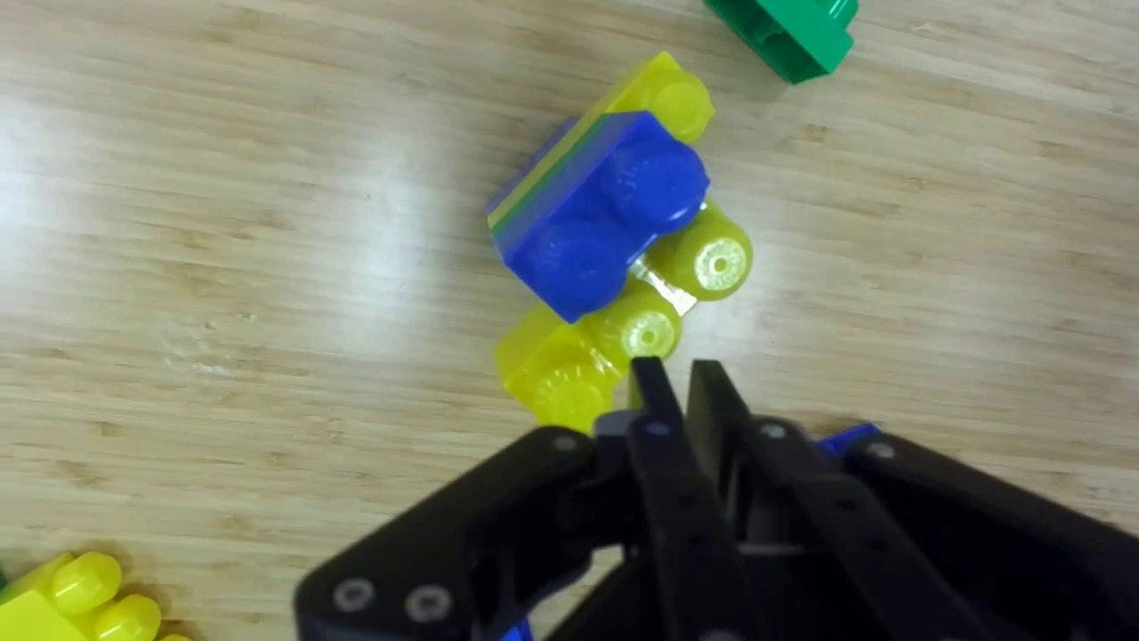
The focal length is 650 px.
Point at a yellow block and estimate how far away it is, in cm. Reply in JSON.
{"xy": [658, 90], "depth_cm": 21.2}
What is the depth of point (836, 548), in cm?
8.8
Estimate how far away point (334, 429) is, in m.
0.339
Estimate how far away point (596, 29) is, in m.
0.301
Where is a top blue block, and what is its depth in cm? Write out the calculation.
Location: (618, 197)
Endpoints: (530, 288), (674, 139)
Size in the image = √((674 − 530)² + (288 − 139)²) = 207 px
Physical size ≈ 5.9 cm
Distance from the camera = focal length × physical size ÷ size in the image = 650 × 5.9 ÷ 207 = 18.5 cm
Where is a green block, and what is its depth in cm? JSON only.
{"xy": [793, 29], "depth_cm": 28.1}
